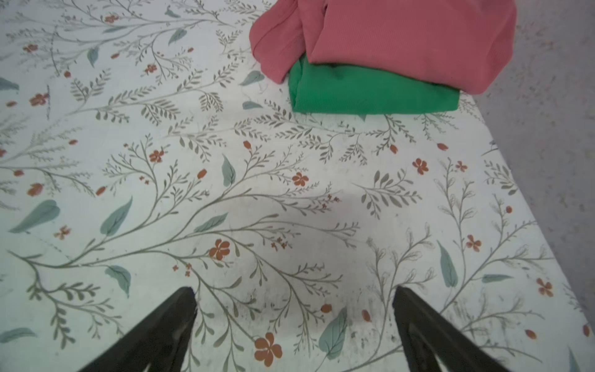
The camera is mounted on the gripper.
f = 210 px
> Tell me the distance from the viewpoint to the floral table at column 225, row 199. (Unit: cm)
About 19.0 centimeters.
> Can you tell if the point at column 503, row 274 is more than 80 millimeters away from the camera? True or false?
True
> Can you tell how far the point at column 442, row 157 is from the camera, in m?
The depth is 0.226 meters.
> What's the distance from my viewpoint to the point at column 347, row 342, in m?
Maybe 0.154 meters.
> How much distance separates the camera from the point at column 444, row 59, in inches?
The camera is 7.6 inches from the point at column 444, row 59.
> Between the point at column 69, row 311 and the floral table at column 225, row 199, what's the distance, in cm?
~12.8 centimeters
